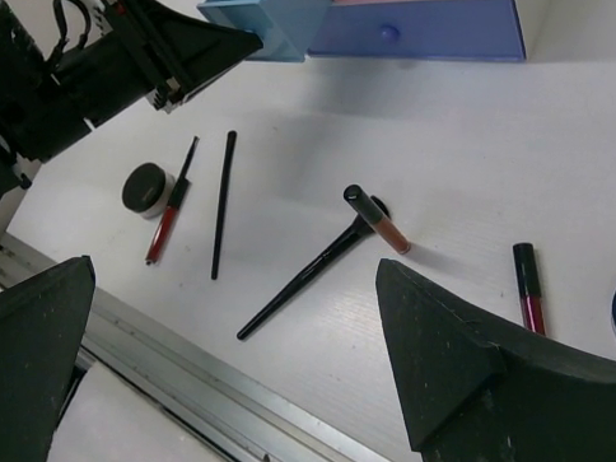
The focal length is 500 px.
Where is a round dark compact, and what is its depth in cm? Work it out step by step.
Pixel: (148, 187)
Opposite edges: (136, 212), (159, 166)
Size in pixels = √((159 − 136)² + (212 − 166)²) = 51 px
Physical size ≈ 5.9 cm
Distance = focal length × physical size / size in pixels = 500 × 5.9 / 51 = 57.8 cm
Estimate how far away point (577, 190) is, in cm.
35.0
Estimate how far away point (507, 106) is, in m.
0.404
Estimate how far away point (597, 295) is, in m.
0.318
